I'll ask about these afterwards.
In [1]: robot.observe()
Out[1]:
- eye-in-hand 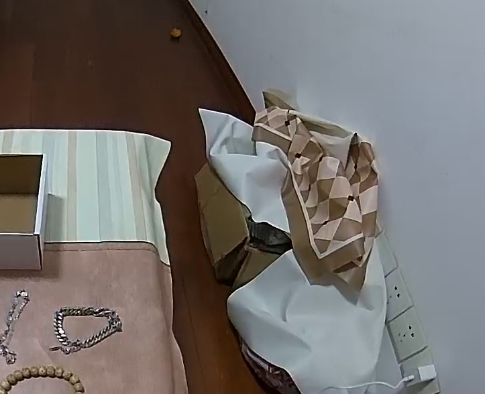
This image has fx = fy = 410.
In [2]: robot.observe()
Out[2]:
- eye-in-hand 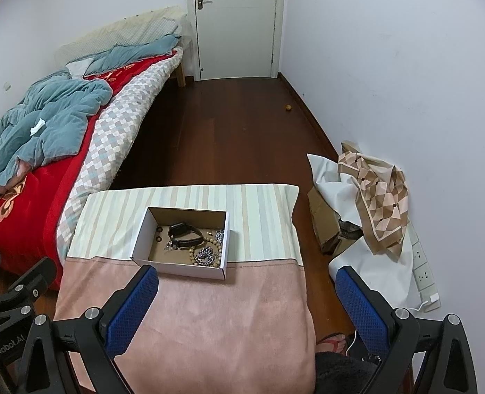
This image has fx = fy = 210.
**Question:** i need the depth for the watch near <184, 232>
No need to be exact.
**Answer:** The watch near <184, 232> sits about 46 cm away.

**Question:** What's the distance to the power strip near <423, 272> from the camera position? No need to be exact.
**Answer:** It's about 54 cm away.

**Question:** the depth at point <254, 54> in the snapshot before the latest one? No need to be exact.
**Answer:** Roughly 142 cm from the viewpoint.

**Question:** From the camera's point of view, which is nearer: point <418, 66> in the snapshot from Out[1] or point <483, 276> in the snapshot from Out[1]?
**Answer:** I'd say point <483, 276> in the snapshot from Out[1].

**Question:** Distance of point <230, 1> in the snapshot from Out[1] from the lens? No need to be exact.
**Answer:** It's roughly 157 cm from the lens.

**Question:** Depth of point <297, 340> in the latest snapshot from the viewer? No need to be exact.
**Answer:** It's roughly 32 cm from the lens.

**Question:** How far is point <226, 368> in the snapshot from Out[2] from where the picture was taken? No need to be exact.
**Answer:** Approximately 29 cm.

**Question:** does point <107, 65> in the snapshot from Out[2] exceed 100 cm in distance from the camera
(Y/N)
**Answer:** Y.

